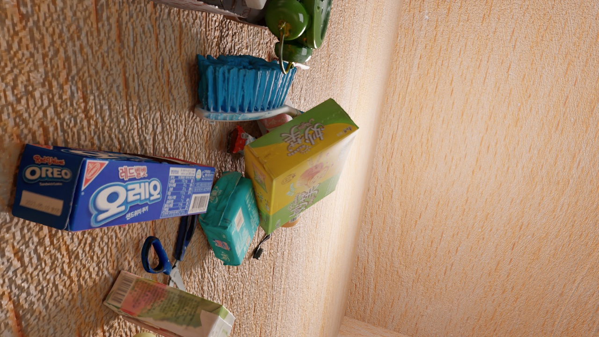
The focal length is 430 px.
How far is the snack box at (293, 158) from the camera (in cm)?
68.0
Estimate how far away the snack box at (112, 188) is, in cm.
39.5
